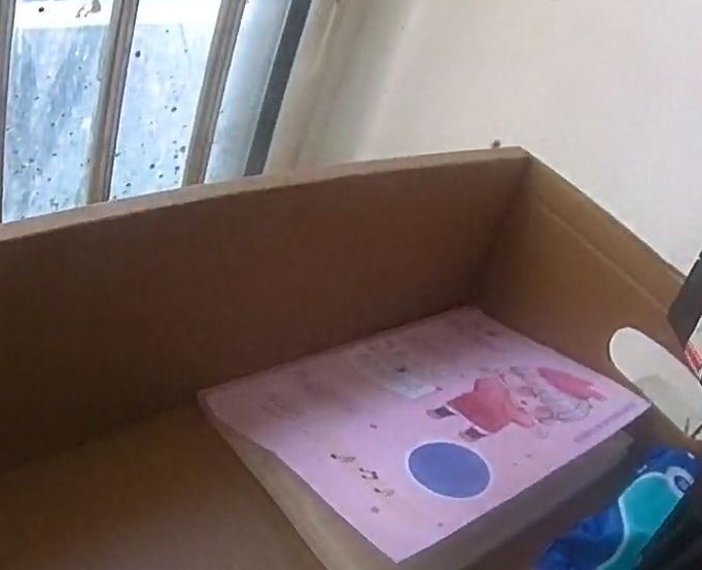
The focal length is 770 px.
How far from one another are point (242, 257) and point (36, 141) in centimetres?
50.6

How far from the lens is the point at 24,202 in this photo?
2.525 feet

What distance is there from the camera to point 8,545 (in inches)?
11.11

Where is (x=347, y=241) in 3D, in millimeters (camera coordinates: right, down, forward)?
(-2, -21, 372)

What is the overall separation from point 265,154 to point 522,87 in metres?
0.329

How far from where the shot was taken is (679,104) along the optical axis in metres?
0.616

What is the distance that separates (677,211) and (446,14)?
330 mm

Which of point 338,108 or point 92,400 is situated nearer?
point 92,400

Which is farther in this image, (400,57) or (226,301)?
(400,57)

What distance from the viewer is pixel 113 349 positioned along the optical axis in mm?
315

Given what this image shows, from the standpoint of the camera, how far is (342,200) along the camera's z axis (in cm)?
35.3

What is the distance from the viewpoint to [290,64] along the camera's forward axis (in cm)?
85.1

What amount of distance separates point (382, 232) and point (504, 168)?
8.1 centimetres

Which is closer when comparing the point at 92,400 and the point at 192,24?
the point at 92,400

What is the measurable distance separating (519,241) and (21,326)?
0.906 feet

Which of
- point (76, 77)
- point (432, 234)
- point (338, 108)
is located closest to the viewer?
point (432, 234)

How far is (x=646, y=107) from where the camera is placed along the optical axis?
0.644m

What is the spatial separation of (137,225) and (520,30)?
22.04 inches

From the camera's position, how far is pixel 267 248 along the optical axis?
1.115ft

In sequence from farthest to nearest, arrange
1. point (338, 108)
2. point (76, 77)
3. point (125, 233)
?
1. point (338, 108)
2. point (76, 77)
3. point (125, 233)

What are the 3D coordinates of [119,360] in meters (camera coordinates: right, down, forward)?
(-0.099, 0.031, 0.321)

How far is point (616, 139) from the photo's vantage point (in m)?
0.676

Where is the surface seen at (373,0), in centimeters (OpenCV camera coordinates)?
(2.6, -33.9, 87.3)
